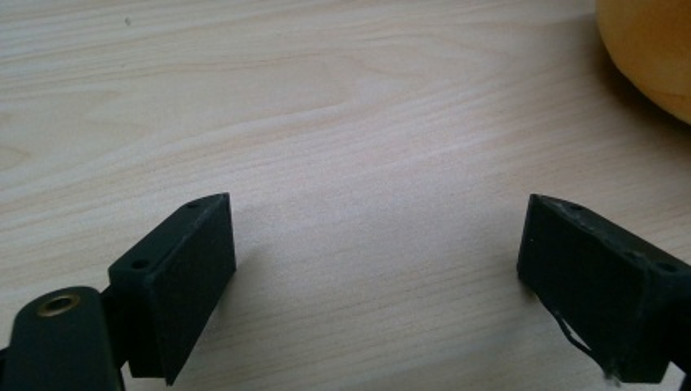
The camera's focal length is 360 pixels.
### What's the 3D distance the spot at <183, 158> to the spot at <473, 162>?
0.10 metres

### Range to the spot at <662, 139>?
0.13 metres

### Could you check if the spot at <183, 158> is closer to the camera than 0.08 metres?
No

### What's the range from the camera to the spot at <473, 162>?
0.12 metres

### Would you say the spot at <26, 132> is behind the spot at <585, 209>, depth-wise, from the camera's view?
Yes

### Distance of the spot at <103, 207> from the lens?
0.12 metres

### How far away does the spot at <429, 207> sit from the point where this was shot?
0.12 metres

